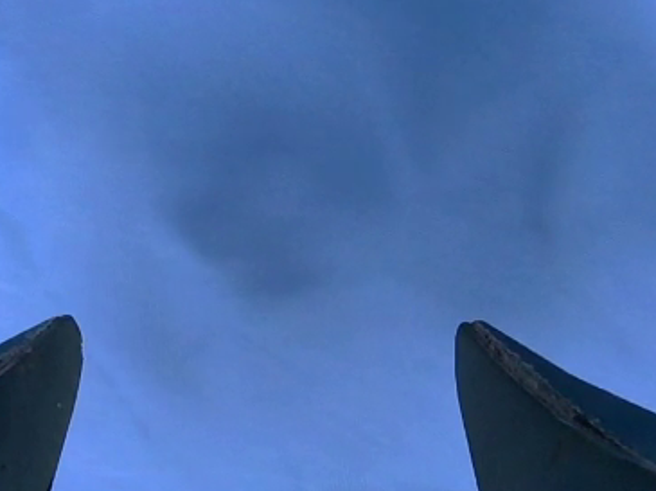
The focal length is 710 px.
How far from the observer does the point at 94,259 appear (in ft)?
0.650

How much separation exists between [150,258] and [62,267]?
2.8 cm

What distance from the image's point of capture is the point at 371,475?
0.725ft

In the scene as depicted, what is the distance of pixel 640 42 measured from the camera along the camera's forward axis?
15.2cm

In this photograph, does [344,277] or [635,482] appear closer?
[635,482]

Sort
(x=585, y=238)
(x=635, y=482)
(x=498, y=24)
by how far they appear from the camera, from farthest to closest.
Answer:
(x=585, y=238), (x=498, y=24), (x=635, y=482)

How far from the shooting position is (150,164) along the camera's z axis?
0.594ft

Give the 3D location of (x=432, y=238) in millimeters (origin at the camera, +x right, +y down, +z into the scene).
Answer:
(26, -2, 180)

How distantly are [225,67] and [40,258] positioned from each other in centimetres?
8.2

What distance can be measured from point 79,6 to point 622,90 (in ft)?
0.411

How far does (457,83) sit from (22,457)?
11.7 centimetres

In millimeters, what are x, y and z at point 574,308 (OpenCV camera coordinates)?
(63, 16, 184)

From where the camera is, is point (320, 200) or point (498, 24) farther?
point (320, 200)

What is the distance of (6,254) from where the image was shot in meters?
0.202

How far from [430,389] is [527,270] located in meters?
0.046

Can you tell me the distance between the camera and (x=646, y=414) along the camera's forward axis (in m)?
0.096

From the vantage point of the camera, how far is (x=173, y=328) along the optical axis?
0.206 meters

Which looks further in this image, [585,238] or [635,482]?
[585,238]

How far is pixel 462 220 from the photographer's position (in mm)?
177

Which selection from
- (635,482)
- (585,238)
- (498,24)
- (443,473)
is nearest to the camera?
(635,482)

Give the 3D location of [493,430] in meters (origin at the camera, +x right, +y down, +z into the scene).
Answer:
(0.029, 0.032, 0.124)

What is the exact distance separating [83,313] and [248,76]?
3.59 inches

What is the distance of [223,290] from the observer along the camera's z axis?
196mm
